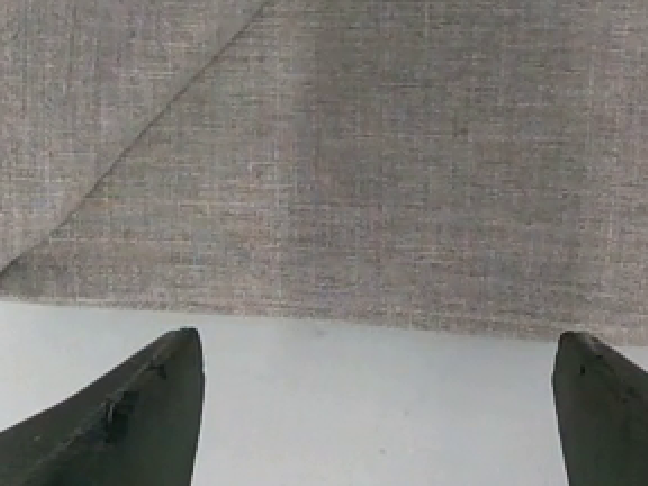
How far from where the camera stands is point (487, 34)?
198mm

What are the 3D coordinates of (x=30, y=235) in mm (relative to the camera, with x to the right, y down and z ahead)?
(-74, -2, 229)

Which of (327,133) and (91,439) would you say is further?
(327,133)

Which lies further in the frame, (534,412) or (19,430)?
(534,412)

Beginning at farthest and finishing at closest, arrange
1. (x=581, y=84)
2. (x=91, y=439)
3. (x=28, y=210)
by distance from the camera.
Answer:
(x=28, y=210), (x=581, y=84), (x=91, y=439)

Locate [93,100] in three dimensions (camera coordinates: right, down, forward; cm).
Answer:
(-5.5, -3.5, 21.8)

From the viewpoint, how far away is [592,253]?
208 mm

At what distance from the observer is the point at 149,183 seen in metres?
0.22

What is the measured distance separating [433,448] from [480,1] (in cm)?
11.4

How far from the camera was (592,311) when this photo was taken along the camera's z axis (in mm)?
212

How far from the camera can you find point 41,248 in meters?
0.23

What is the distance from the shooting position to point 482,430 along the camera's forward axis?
0.745 feet

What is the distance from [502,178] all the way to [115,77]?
9.5 centimetres

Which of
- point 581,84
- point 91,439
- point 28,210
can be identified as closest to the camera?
point 91,439

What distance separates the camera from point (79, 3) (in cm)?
21.1

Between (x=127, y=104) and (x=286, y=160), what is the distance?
0.04m

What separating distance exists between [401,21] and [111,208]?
0.09 m

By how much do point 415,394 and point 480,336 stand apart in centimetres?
2.4

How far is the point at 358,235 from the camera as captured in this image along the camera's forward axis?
0.22 meters

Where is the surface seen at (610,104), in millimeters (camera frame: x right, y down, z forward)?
(65, -32, 198)

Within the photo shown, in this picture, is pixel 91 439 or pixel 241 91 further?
pixel 241 91

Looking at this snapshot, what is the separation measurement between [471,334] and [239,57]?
88 millimetres

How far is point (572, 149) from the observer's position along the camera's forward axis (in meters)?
0.20
